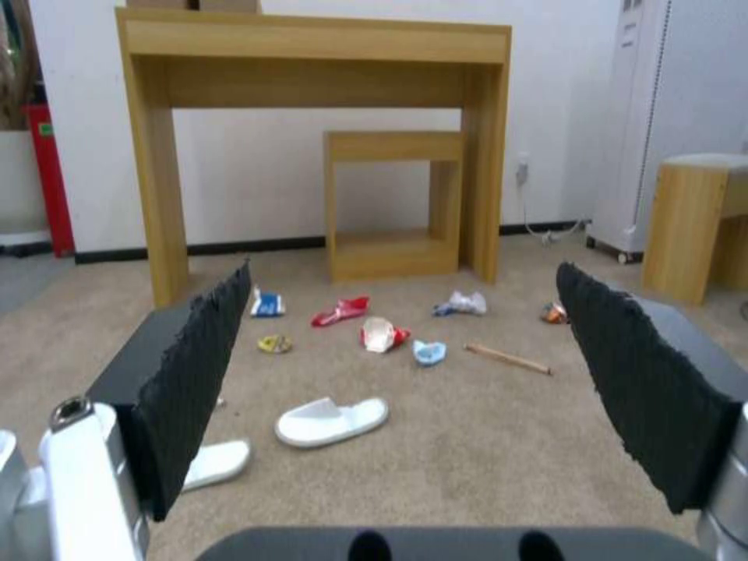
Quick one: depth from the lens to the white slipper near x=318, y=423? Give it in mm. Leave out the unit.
845
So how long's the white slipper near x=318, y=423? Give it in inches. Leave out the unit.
10.2
